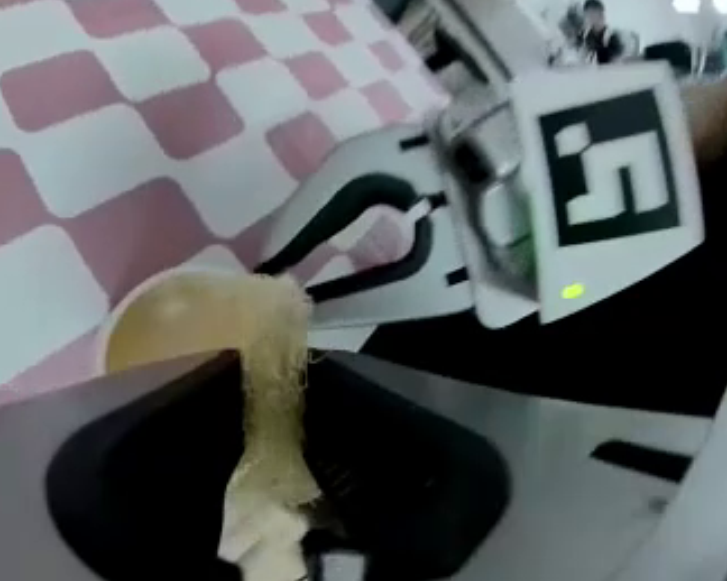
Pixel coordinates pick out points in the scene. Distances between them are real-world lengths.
the point at (299, 409) → the point at (339, 122) length ... 325 mm
proximity winner the point at (270, 263) vs the point at (355, 10) ... the point at (270, 263)
lens-to-point at (77, 104) distance ... 161 mm
the point at (149, 3) depth value ... 201 mm
the point at (328, 142) camera depth ... 326 mm
distance from camera to the point at (299, 409) ... 102 mm
